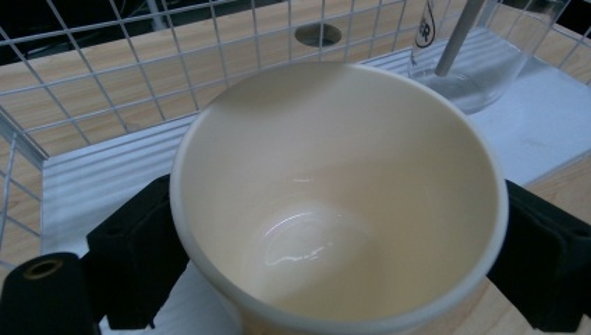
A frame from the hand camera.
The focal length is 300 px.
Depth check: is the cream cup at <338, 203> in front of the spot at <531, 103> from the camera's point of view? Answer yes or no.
Yes
